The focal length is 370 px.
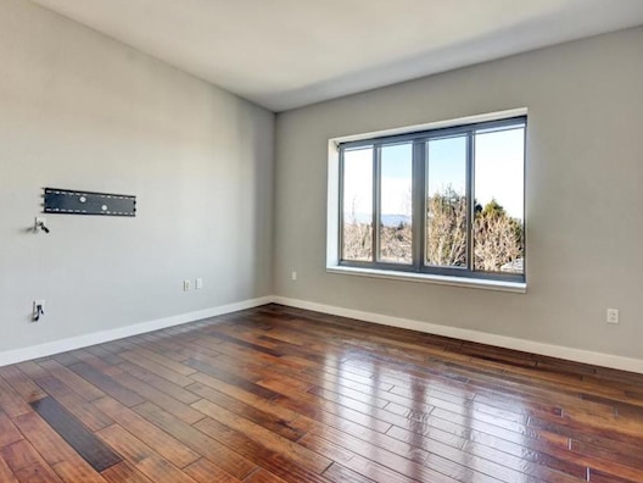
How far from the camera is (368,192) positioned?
4.74 m

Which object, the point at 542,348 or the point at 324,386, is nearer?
the point at 324,386

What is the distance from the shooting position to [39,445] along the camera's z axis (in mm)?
1800

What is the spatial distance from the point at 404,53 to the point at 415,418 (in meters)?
3.12

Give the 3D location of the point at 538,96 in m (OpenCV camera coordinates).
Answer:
(1.96, -1.31, 3.38)

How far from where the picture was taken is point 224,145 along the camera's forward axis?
457cm

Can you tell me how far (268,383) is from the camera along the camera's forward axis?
103 inches

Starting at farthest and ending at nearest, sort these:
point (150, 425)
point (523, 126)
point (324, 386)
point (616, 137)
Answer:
point (523, 126) → point (616, 137) → point (324, 386) → point (150, 425)

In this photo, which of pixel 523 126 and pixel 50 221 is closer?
pixel 50 221

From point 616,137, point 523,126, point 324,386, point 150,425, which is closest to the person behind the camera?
point 150,425

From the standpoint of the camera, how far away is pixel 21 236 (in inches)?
112

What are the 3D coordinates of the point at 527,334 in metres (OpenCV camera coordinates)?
(1.88, 0.85, 3.46)

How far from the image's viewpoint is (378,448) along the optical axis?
1891 millimetres

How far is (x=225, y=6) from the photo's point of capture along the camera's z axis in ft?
9.17

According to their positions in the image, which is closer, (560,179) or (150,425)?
(150,425)

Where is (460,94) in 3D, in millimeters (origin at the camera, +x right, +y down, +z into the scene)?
(1420, -1506, 3785)

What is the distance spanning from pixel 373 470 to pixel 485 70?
11.9 feet

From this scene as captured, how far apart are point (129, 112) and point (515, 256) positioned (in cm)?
408

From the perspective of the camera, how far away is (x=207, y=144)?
14.3ft

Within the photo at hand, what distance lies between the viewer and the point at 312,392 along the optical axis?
8.20ft

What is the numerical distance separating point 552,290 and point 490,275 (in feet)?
1.93

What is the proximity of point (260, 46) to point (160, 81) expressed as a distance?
118 centimetres

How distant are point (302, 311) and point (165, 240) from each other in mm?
1951
